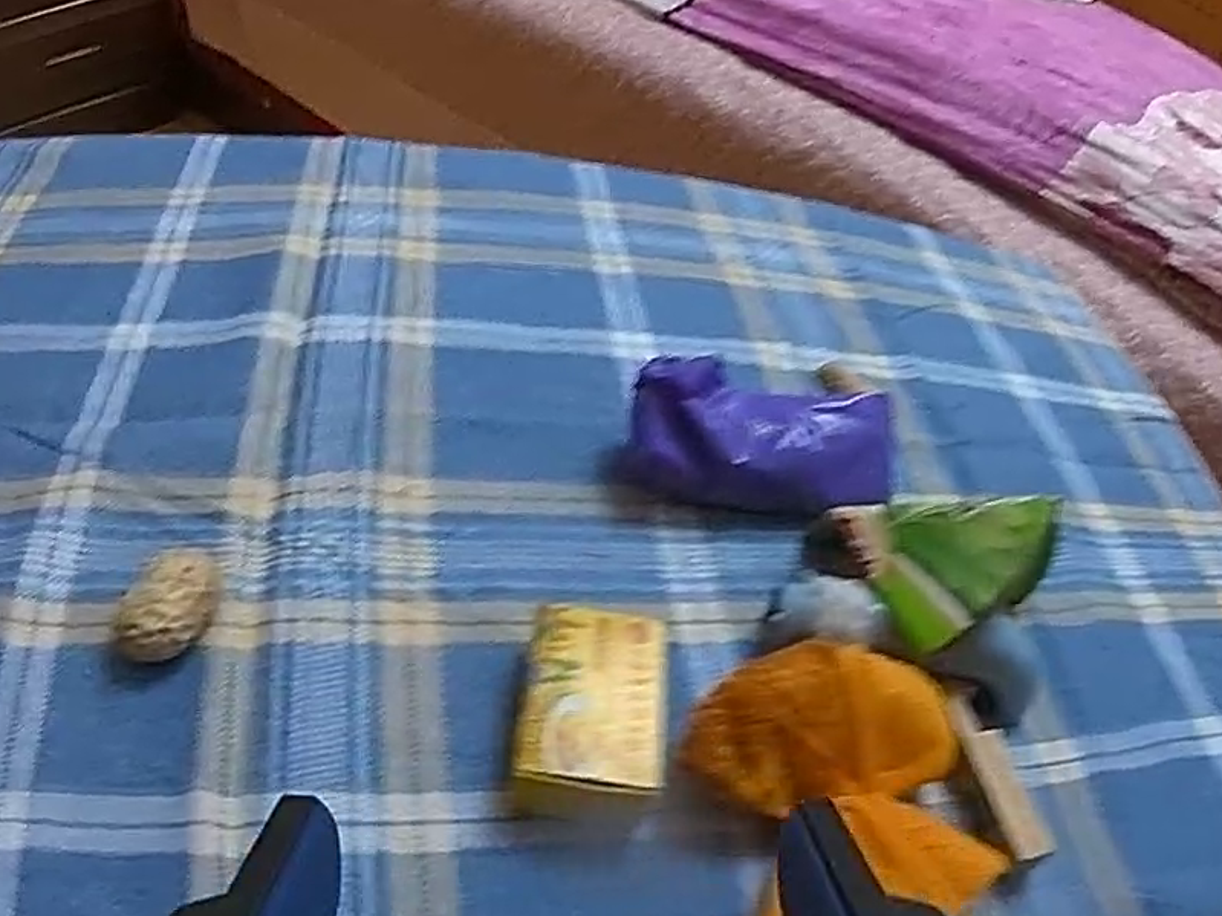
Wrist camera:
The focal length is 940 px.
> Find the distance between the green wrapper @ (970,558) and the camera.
19.7 centimeters
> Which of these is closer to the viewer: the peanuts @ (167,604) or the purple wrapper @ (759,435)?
The peanuts
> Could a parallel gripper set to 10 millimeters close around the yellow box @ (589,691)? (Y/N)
N
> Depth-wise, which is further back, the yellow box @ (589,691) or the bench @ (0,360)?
The bench
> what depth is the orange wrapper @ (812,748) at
17.6 centimeters
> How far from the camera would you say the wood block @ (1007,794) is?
18.8 centimeters
